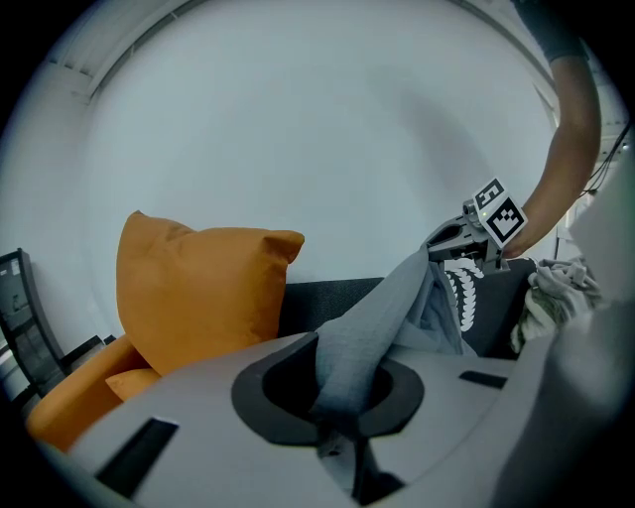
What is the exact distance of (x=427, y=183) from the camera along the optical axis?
1.106ft

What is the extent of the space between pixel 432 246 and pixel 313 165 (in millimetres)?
314

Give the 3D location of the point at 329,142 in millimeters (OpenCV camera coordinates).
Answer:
(26, -285, 324)

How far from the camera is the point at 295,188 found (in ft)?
1.094

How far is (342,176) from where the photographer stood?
328mm

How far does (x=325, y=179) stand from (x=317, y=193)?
4.2 cm

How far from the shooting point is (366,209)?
341 millimetres

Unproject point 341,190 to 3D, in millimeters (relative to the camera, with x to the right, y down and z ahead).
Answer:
(53, -153, 335)

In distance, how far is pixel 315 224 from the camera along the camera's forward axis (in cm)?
34.3

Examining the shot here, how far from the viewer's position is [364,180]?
13.00 inches

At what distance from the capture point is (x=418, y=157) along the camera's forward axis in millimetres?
332

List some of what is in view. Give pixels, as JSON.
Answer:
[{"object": "orange cushion", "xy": [199, 288]}, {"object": "dark backrest", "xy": [326, 304]}]

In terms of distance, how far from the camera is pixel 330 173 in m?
0.327
